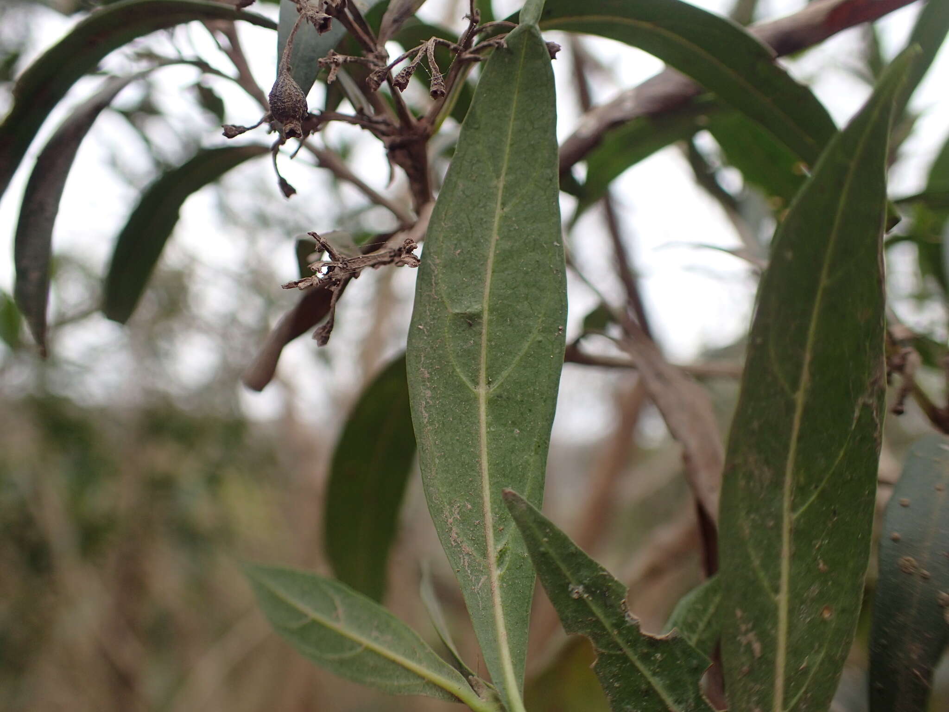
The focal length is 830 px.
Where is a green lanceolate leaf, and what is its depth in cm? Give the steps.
Position in the image: (47, 207)
Edges: (40, 351), (108, 80)
Size in the image = sqrt((108 - 40)^2 + (351 - 80)^2) = 279 px
True size ≈ 4.9 cm
Distance = focal length * true size / size in the image = 830 * 4.9 / 279 = 14.6 cm
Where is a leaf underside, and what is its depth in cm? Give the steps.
Position in the image: (492, 344)
Edges: (502, 695), (521, 26)
Size in the image = sqrt((521 - 502)^2 + (695 - 26)^2) = 669 px
True size ≈ 9.0 cm
Distance = focal length * true size / size in the image = 830 * 9.0 / 669 = 11.2 cm
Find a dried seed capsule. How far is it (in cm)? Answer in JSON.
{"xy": [288, 104], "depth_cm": 10.5}
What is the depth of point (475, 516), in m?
0.112
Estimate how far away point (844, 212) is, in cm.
9.0
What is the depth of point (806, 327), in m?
0.094
